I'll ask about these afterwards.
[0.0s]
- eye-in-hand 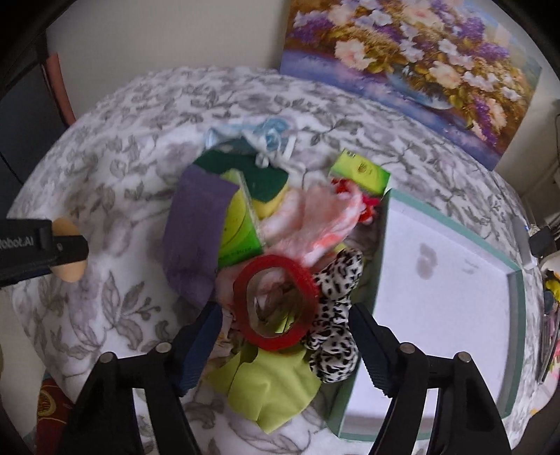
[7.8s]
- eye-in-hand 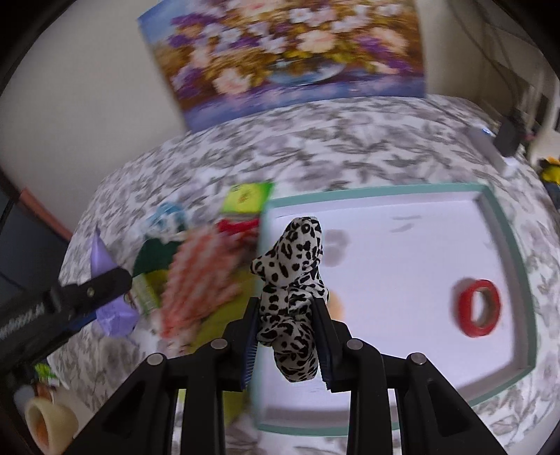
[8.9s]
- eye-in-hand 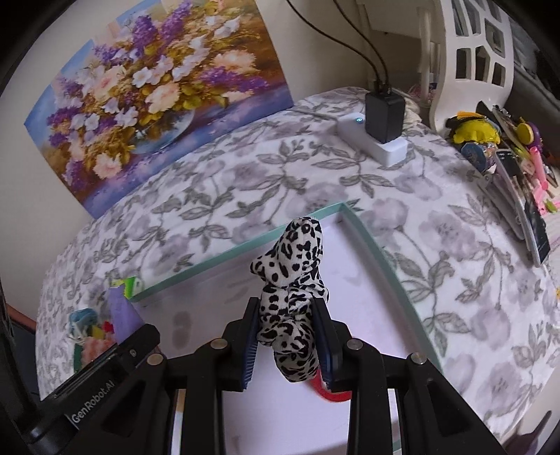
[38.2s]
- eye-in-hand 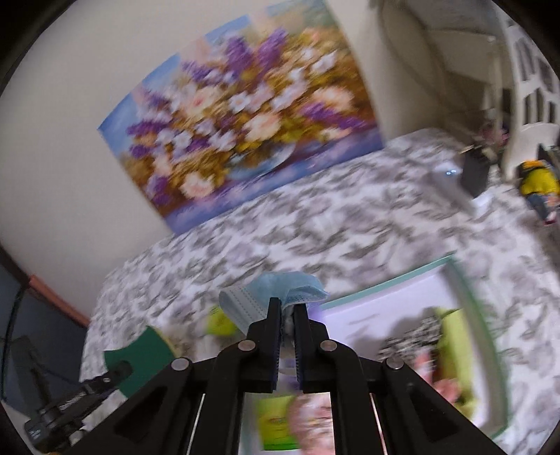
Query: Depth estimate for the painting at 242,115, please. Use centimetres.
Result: roughly 37.5 cm
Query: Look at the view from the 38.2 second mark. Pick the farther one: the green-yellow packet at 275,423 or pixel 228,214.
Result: pixel 228,214
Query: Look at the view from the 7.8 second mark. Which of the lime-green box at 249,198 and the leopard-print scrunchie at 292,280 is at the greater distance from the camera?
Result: the lime-green box
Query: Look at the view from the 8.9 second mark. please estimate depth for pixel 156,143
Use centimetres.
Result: roughly 36.6 cm
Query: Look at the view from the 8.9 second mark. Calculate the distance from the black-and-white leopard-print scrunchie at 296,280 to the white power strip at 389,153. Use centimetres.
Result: roughly 23.8 cm
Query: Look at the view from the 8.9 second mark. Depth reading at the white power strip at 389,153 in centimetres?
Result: roughly 24.3 cm
